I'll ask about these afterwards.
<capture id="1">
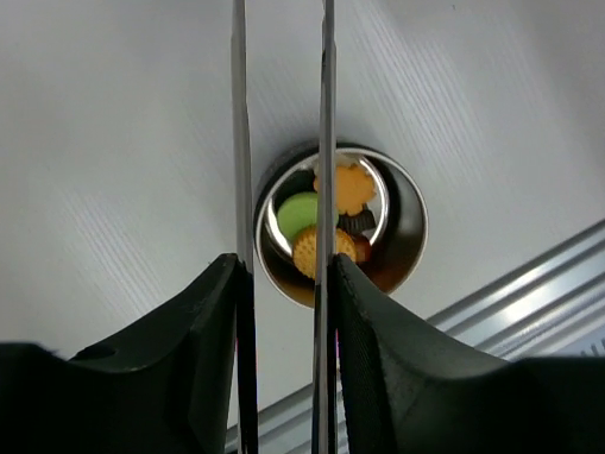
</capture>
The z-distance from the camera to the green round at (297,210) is 33.7 centimetres.
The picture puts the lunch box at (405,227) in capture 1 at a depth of 34.8 centimetres.
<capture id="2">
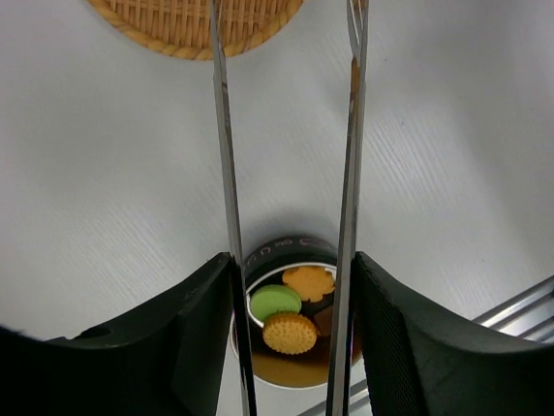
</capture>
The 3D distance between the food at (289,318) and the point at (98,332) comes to 25.8 centimetres.
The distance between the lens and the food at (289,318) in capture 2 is 32.1 centimetres.
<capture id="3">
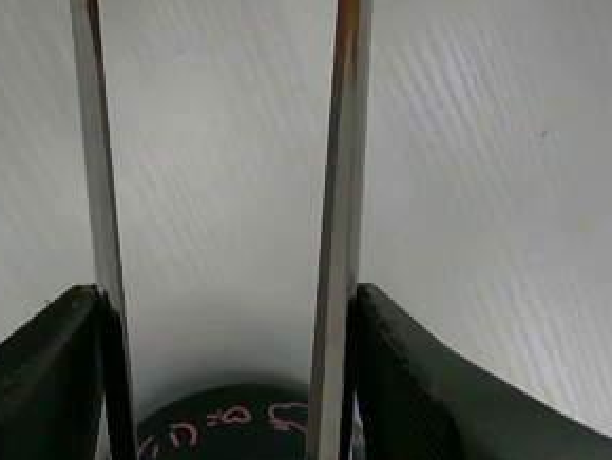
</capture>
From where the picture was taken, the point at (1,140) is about 24.4 centimetres away.
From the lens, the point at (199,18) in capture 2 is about 27.3 centimetres away.
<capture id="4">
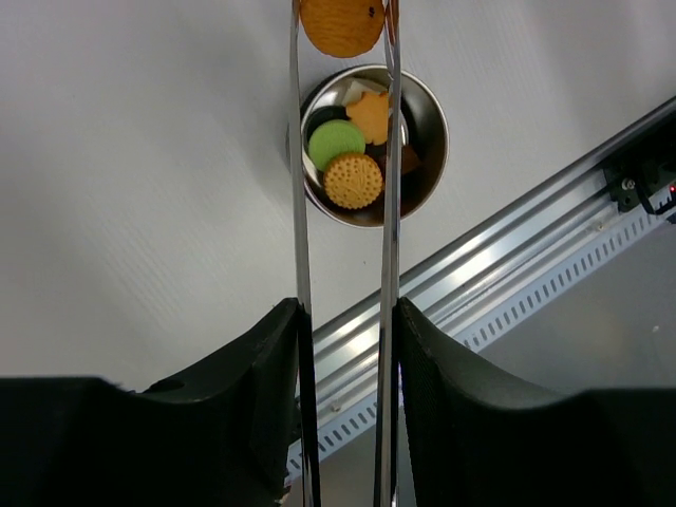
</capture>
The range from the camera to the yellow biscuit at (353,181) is 33.1 centimetres.
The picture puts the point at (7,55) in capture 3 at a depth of 23.4 centimetres.
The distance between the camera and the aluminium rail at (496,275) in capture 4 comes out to 44.2 centimetres.
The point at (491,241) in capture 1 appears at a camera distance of 40.4 centimetres.
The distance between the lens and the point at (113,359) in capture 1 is 6.8 centimetres.
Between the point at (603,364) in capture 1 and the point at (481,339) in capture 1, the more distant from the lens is the point at (481,339) in capture 1.
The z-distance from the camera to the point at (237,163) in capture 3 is 26.7 centimetres.
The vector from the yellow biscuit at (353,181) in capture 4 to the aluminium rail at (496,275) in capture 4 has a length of 20.9 centimetres.
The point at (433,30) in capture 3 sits 26.5 centimetres from the camera.
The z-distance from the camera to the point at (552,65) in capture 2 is 31.8 centimetres.
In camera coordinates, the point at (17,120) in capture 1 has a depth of 31.9 centimetres.
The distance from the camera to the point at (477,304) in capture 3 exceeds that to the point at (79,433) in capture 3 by 19.6 centimetres.
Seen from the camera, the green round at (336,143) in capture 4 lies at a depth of 32.3 centimetres.
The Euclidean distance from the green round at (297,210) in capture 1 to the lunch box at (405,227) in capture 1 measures 8.1 centimetres.
